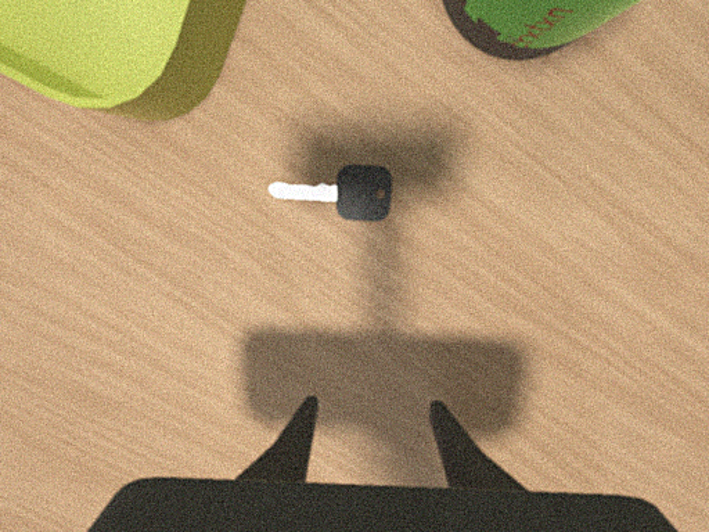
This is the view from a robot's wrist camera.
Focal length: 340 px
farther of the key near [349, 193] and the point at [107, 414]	the point at [107, 414]
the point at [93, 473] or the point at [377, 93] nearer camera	the point at [377, 93]
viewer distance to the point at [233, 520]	0.072 metres
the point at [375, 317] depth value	0.164 metres
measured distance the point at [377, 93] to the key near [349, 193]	0.041 metres
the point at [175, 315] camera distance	0.169 metres
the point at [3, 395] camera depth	0.188 metres
